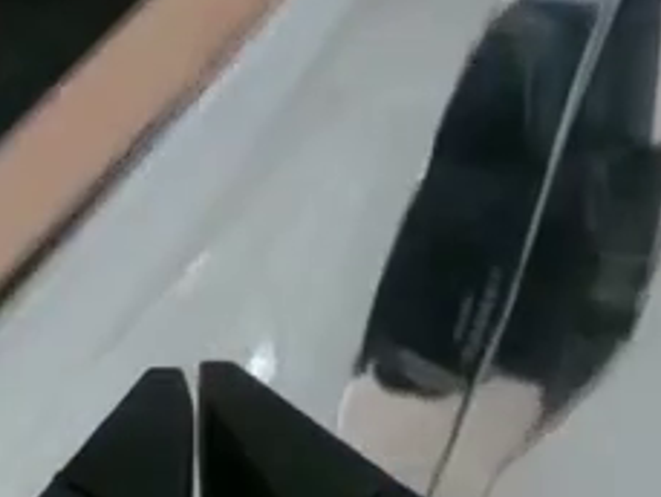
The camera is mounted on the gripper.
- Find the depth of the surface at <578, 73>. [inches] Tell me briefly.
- 5.2 inches or so.
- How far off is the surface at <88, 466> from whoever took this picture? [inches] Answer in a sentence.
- The camera is 3.0 inches from the surface at <88, 466>.
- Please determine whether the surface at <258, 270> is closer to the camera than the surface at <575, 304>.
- no
